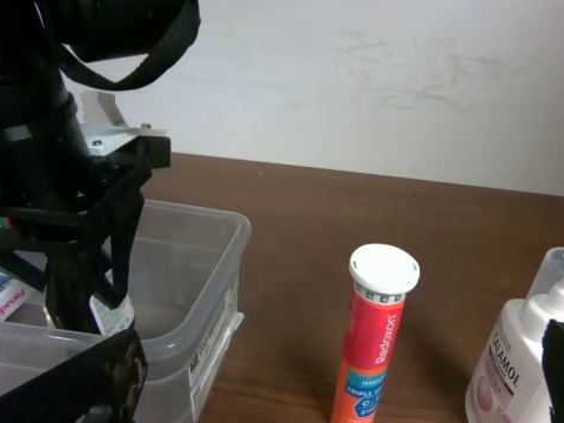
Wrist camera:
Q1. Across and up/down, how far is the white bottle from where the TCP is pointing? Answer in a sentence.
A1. Before approaching the white bottle, the arm must first move 10.3 centimeters right and 11.8 centimeters down.

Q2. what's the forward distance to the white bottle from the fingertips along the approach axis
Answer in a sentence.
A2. The forward offset of the white bottle from the gripper's fingertips along the approach axis is 8.2 centimeters.

